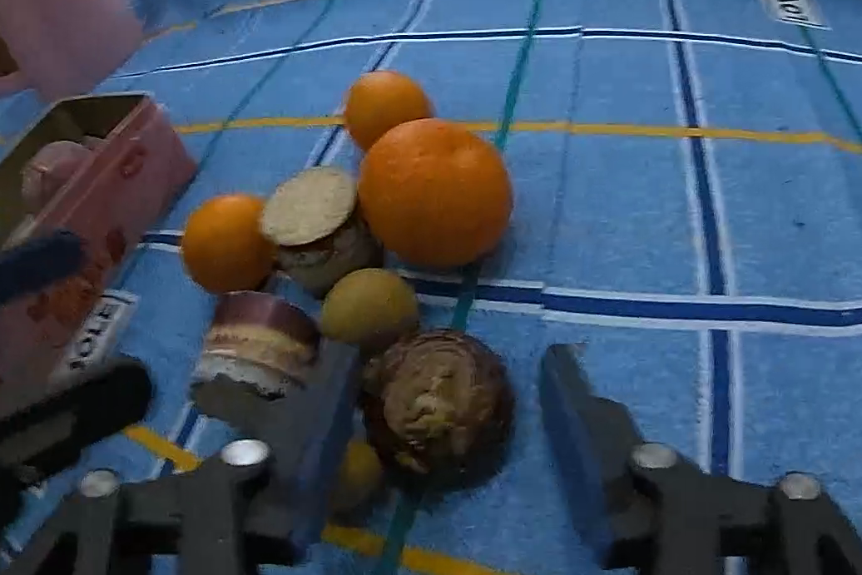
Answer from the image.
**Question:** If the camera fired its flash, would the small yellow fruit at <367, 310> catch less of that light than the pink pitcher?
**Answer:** no

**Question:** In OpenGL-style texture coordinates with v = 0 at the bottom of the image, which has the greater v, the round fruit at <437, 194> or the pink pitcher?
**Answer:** the pink pitcher

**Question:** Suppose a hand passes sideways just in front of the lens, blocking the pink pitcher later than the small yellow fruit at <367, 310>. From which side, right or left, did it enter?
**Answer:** right

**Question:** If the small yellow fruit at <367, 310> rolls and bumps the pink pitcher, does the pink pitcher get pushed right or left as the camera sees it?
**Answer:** left

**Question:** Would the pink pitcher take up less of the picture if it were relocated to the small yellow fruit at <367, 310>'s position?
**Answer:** no

